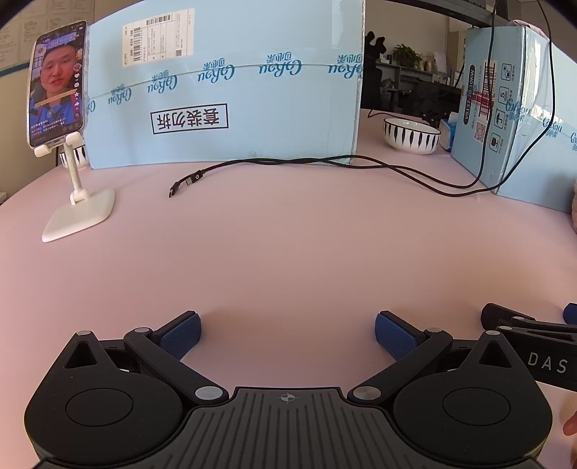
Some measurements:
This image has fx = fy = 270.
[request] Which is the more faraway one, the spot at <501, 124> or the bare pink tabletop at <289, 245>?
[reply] the spot at <501, 124>
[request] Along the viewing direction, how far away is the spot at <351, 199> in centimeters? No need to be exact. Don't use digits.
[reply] twenty-seven centimetres
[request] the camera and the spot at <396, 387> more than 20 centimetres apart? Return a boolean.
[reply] false
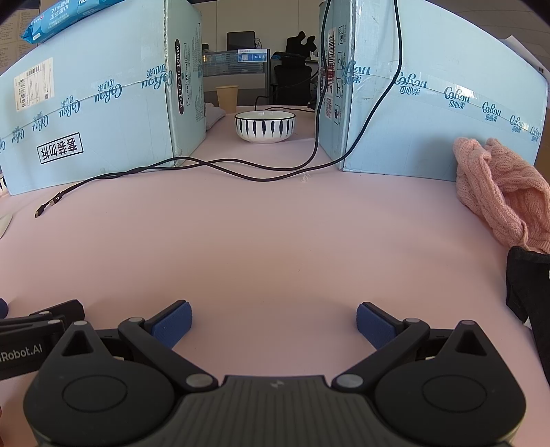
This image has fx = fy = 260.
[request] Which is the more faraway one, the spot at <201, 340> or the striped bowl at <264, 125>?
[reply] the striped bowl at <264, 125>
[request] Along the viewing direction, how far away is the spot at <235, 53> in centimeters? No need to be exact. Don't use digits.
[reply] one hundred sixty-nine centimetres
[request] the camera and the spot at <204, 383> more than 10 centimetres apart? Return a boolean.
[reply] false
